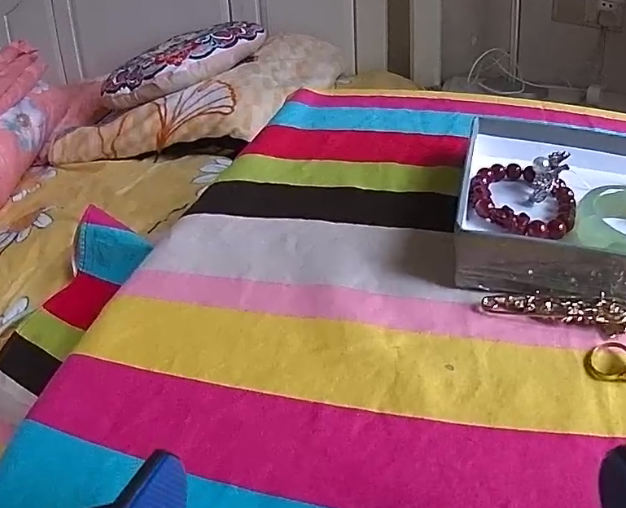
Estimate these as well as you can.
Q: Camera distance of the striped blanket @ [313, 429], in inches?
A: The camera is 7.1 in from the striped blanket @ [313, 429].
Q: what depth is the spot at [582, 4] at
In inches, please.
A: Approximately 37.3 in.
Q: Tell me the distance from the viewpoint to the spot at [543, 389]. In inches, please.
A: Around 7.0 in.
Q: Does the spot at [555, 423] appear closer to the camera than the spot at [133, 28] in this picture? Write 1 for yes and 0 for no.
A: 1
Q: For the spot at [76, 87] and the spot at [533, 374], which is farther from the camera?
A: The farther one is the spot at [76, 87].
